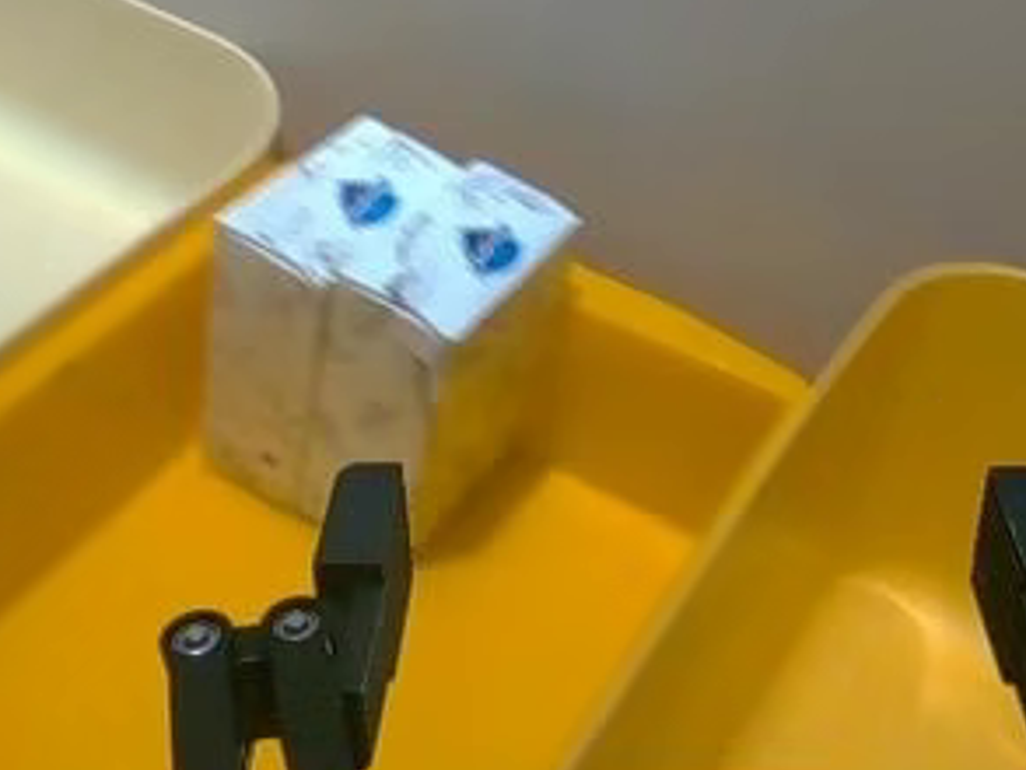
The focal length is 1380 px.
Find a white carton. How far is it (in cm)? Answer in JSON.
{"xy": [351, 190], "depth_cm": 35.6}
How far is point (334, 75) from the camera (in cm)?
43.4
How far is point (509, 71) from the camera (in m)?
0.40
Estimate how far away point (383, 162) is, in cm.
36.7
